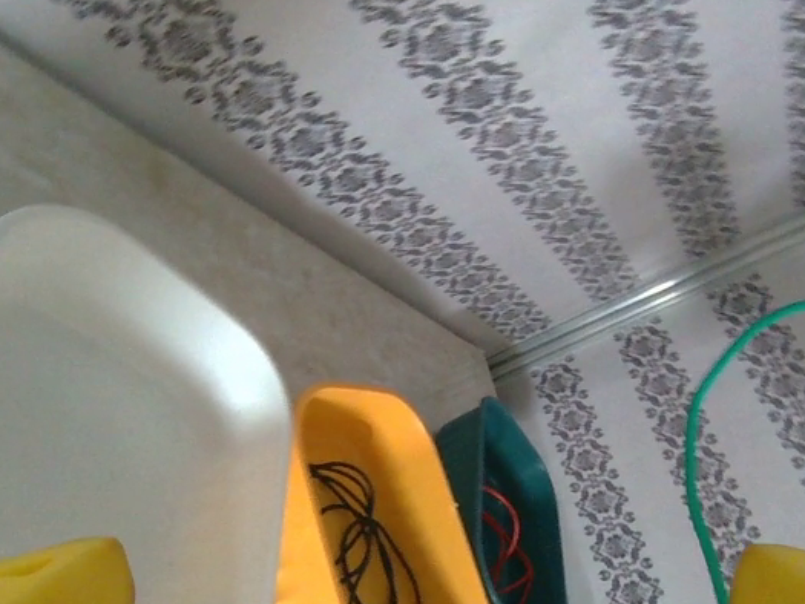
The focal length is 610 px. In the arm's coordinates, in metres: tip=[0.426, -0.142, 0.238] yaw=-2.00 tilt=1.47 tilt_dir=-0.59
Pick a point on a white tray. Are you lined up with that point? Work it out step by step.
White tray: pixel (114, 408)
Going straight down, the gripper lands: left of the image
Offset right in the image: about 0.013 m
Offset up in the image: about 0.173 m
Image right, in the arm's axes = (cos(yaw), sin(yaw)) = (cos(-2.00), sin(-2.00)) = (-0.416, -0.909)
Image up, in the arm's axes = (-sin(yaw), cos(yaw)) = (0.909, -0.416)
Move = offset right * image right + offset up * image up = 0.013 * (-0.416, -0.909) + 0.173 * (0.909, -0.416) = (0.152, -0.084) m
New position = tip + move = (0.426, -0.142) + (0.152, -0.084) = (0.578, -0.226) m
Length of the move = sqrt(0.152^2 + (-0.084)^2) = 0.174 m
Lined up (within 0.02 m)? 0.174 >= 0.02, so no
